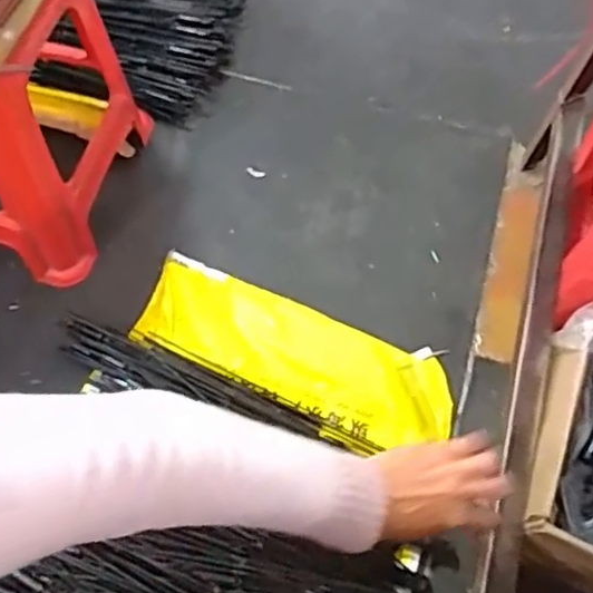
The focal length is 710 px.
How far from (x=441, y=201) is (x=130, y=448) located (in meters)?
1.026

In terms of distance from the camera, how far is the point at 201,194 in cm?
125.6

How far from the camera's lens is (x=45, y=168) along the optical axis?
41.23 inches

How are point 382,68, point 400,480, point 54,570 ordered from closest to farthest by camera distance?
point 400,480 → point 54,570 → point 382,68

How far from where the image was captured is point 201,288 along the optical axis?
114.8 centimetres

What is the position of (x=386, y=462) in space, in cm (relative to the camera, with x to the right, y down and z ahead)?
(6.9, 13.0, 58.4)

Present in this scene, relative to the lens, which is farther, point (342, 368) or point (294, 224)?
point (294, 224)

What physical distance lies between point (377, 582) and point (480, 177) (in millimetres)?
704

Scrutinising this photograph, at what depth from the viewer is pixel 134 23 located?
4.325 feet

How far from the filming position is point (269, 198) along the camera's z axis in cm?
125.3

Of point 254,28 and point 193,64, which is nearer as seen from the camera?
point 193,64

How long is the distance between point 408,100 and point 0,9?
30.46 inches

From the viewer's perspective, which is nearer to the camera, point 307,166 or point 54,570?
point 54,570

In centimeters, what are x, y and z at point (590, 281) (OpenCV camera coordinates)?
(36.7, -2.2, 95.3)

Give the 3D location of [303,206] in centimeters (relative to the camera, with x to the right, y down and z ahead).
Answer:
(1.0, -15.9, 124.8)

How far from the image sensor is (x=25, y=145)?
3.284ft

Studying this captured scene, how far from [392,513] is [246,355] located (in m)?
0.569

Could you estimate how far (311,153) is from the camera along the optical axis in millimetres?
1279

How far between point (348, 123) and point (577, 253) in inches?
19.72

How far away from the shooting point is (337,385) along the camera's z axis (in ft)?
3.628

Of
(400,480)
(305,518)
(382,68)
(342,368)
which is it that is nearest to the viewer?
(305,518)

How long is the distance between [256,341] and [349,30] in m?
0.720

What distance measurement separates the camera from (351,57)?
1409 millimetres
